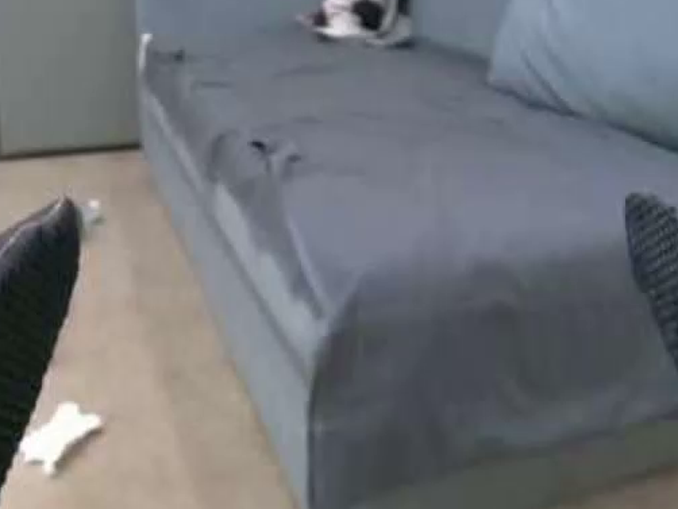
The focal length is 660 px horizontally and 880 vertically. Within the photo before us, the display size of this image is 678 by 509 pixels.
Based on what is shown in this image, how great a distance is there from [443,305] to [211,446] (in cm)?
41.2

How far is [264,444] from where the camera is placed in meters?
0.913

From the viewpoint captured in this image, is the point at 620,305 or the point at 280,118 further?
the point at 280,118

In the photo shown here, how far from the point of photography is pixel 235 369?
41.23 inches

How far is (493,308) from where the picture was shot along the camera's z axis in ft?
2.183

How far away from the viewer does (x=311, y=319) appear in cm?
66.8

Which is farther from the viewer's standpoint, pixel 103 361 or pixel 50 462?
pixel 103 361

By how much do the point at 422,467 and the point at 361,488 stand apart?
68mm

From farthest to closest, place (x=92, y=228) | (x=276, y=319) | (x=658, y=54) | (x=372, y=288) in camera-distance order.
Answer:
(x=92, y=228) → (x=658, y=54) → (x=276, y=319) → (x=372, y=288)

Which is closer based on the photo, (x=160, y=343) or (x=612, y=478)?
(x=612, y=478)

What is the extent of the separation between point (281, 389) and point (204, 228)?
38.9cm

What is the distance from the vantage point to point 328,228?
0.684 m

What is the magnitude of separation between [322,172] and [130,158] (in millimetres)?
1210

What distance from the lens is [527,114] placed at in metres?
1.079

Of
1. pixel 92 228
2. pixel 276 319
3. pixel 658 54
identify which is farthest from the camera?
pixel 92 228

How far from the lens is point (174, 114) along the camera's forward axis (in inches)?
48.36

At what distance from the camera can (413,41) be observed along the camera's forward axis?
1621 millimetres

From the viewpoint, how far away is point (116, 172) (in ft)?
5.783

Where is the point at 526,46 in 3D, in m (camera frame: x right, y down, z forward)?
(0.331, -0.279, 1.170)

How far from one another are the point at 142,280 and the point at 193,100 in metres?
0.325

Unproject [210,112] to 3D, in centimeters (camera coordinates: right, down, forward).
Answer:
(-20.5, -16.8, 101.7)

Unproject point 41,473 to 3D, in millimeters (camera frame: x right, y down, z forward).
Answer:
(-389, 214, 839)

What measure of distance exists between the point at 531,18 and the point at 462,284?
651mm
